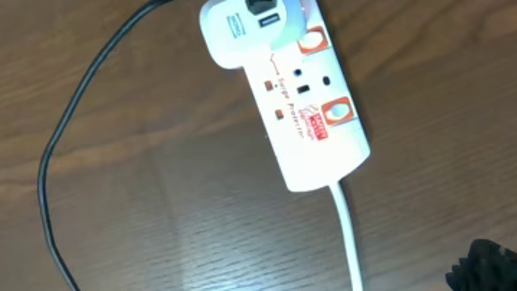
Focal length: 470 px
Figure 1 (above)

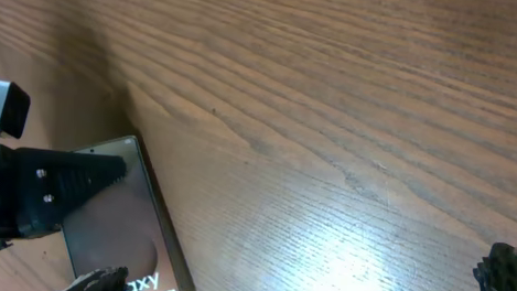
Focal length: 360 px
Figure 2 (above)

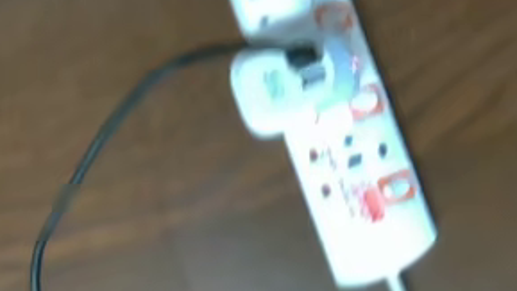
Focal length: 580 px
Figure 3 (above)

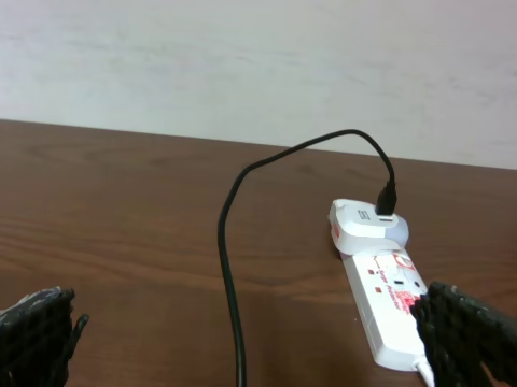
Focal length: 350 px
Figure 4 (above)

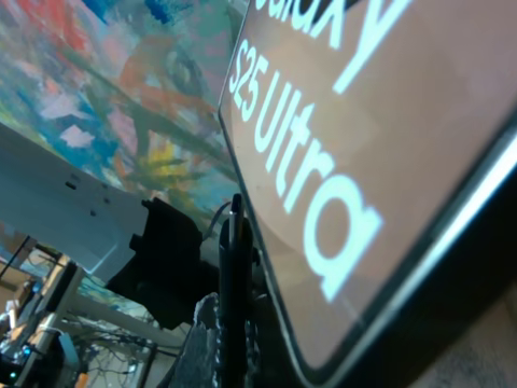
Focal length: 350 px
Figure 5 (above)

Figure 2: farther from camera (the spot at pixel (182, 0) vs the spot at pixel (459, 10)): the spot at pixel (182, 0)
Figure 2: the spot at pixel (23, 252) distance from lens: 45.4 centimetres
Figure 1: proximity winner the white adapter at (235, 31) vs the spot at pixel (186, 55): the white adapter at (235, 31)
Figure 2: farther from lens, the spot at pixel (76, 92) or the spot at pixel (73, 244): the spot at pixel (76, 92)
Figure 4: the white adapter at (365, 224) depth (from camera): 34.7 centimetres
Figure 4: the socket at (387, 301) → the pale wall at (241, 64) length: 41.9 centimetres
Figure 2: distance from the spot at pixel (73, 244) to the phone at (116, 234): 3.5 centimetres
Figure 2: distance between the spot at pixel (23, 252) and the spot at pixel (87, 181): 22.2 centimetres
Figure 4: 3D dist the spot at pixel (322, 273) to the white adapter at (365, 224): 6.6 centimetres
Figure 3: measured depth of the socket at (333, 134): 35.3 centimetres
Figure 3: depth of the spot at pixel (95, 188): 40.5 centimetres
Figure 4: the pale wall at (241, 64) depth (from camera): 56.3 centimetres
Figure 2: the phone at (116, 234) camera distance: 31.7 centimetres
